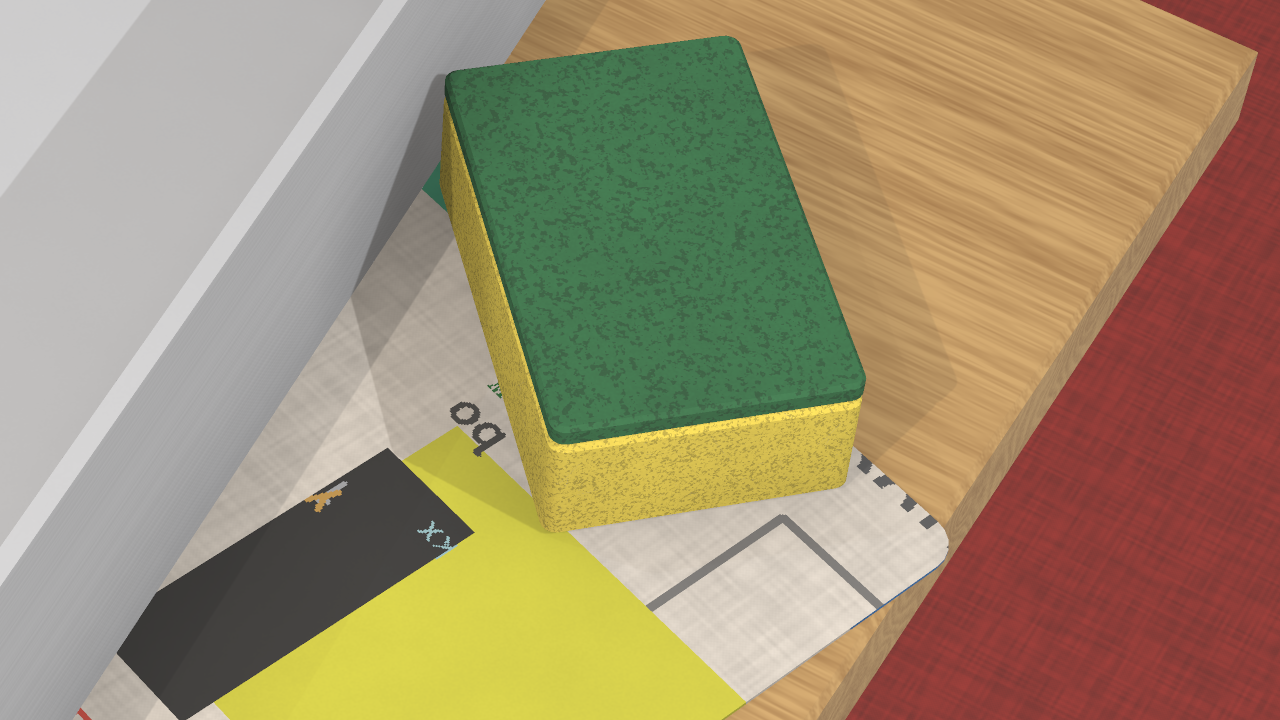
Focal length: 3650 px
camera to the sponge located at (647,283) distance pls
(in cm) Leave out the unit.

81.4

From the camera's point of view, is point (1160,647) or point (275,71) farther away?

point (1160,647)

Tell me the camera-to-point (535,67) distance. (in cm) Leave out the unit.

85.4

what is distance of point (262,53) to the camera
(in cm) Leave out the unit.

90.0

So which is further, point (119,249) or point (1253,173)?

point (1253,173)

